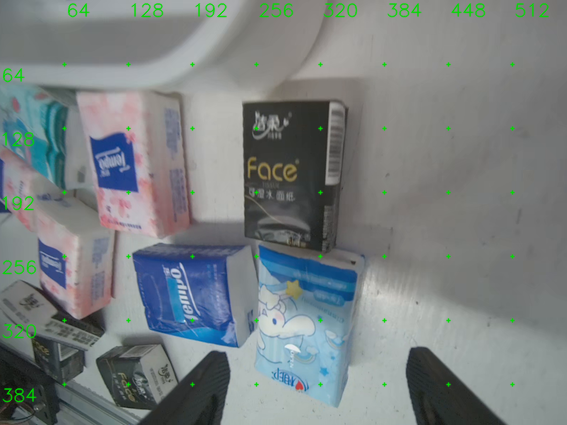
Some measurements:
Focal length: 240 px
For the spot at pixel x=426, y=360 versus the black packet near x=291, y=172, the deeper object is the black packet near x=291, y=172.
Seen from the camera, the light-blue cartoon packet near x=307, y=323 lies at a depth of 11.9 centimeters.
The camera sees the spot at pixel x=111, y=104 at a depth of 13.1 centimeters.
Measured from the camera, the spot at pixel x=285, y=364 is 12.9 centimeters away.
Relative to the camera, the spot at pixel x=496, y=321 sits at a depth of 10.1 centimeters.
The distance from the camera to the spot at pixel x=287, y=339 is 12.5 centimeters.
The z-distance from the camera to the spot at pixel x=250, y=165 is 11.8 centimeters.
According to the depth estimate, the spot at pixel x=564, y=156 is 8.5 centimeters from the camera.
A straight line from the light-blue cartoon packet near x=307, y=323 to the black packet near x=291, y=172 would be 7.1 centimeters long.
